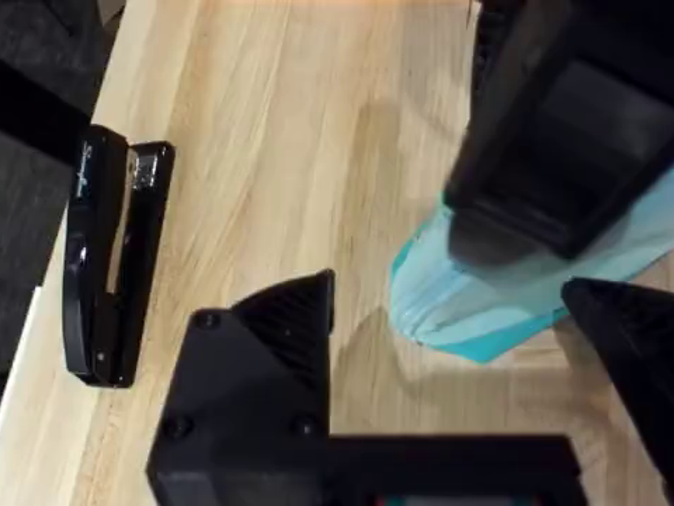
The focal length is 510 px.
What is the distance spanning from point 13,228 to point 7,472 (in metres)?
1.664

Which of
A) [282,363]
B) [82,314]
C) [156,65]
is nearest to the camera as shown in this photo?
[282,363]

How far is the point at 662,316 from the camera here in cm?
14.2

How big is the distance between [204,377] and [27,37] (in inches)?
97.61

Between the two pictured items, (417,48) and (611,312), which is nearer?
(611,312)

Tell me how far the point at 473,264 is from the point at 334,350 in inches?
4.99

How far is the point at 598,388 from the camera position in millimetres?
252

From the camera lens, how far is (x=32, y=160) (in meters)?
1.842

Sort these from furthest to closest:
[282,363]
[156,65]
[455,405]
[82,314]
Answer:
[156,65] > [82,314] > [455,405] > [282,363]

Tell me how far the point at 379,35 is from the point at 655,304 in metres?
0.278

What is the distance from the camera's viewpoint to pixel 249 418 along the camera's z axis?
0.457ft

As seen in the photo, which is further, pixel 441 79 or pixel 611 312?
pixel 441 79

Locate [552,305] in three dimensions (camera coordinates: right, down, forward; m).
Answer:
(0.098, 0.024, 0.233)

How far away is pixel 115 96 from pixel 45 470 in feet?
1.007

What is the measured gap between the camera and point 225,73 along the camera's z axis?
409 millimetres

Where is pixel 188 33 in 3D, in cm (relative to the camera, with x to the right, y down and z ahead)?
(-12.6, -18.7, 43.9)

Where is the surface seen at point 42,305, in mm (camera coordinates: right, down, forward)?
(-237, 42, 411)

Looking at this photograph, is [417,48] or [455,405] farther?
[417,48]

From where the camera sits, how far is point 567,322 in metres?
0.265

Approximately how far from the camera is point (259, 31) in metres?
0.408

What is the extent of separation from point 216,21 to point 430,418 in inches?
13.96

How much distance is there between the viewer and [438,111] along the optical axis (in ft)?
1.074

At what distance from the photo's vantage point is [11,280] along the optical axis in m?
1.695
